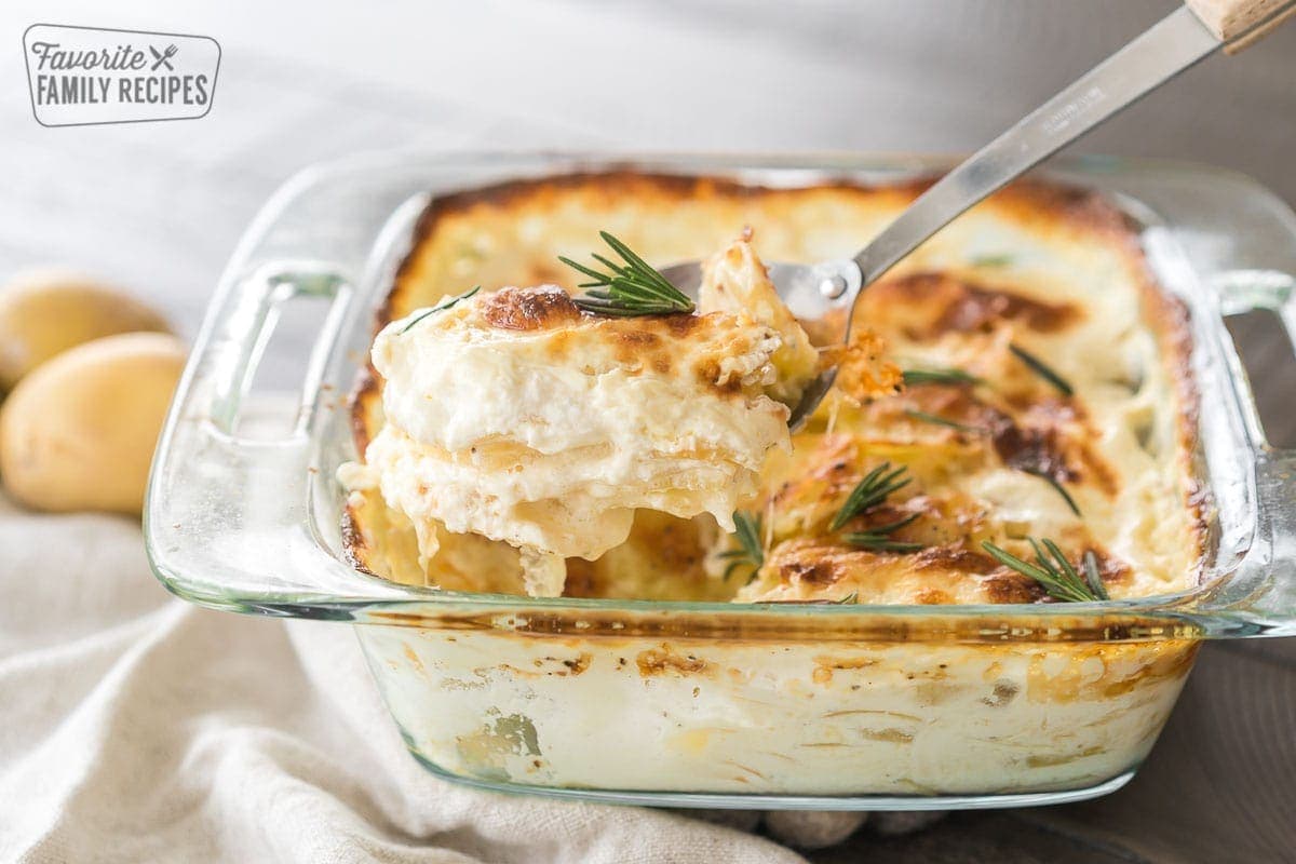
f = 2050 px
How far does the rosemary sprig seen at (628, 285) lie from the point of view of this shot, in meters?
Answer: It's roughly 0.460 m from the lens.
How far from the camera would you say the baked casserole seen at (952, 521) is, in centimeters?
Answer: Estimated at 49.3 cm.
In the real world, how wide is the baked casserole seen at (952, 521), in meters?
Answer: About 0.203 m, judging by the image.
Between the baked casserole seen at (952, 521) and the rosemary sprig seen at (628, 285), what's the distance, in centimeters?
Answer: 10.0 cm or so.
